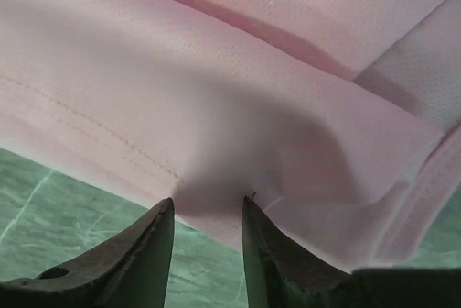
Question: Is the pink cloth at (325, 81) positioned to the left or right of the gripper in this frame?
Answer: right

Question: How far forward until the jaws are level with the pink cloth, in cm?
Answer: 0.6

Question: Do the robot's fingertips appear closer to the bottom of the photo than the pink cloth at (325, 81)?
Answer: yes

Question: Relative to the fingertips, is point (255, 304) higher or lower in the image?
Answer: lower

